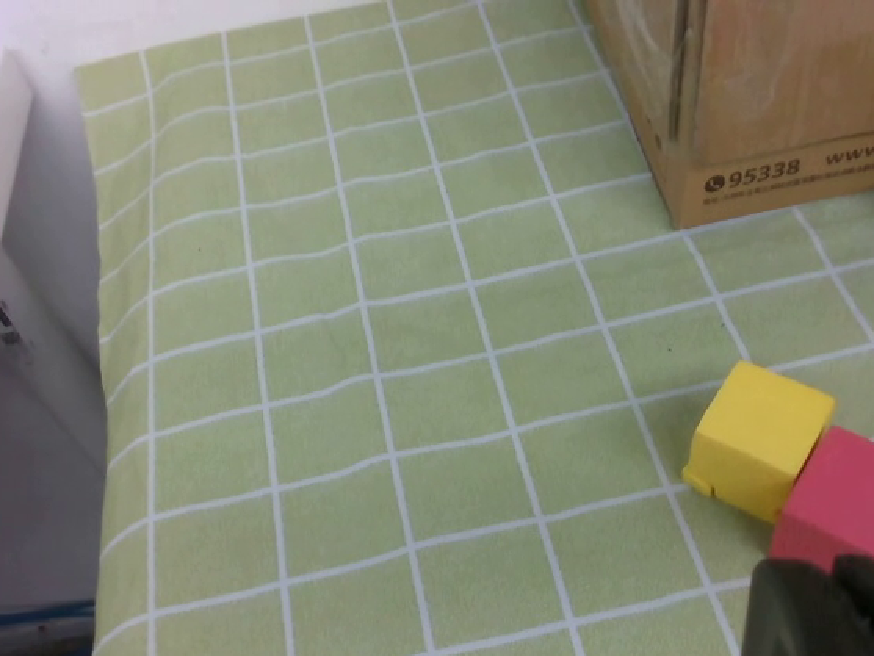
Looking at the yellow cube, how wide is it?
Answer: 3.6 cm
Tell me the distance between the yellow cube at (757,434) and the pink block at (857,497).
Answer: 3.6 cm
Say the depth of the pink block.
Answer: 30.0 cm
